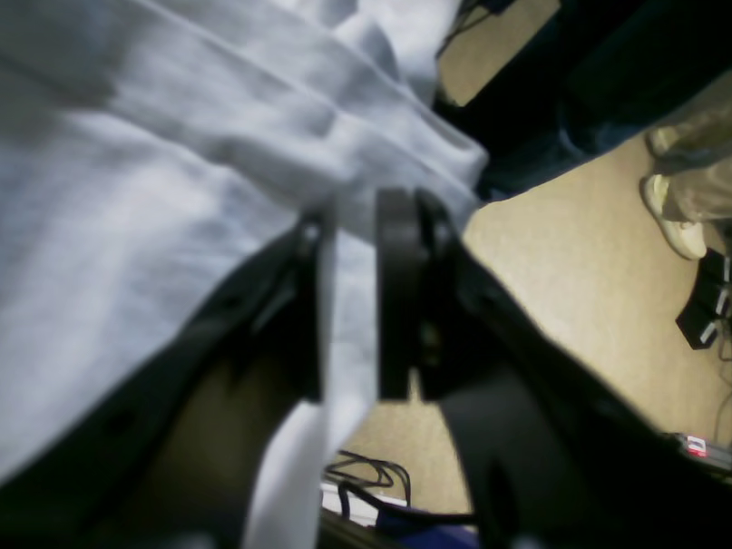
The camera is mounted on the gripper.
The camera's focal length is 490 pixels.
- Say the depth of pixel (237, 240). Answer in metres. Return JSON.
- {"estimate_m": 0.15}
- Say which is more distant from the camera: pixel (109, 232) or pixel (731, 134). Return JSON.
- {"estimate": "pixel (731, 134)"}
- Pixel (642, 268) is further than pixel (164, 311) by how much? Answer in metres. Return JSON.
- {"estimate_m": 1.26}
- How far is pixel (718, 356) from me, looking through this camera? Answer in metres. Return JSON.
- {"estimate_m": 1.46}
- Using depth, how far is pixel (164, 311) from pixel (717, 129)? Answer in metres. Return JSON.
- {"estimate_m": 1.69}
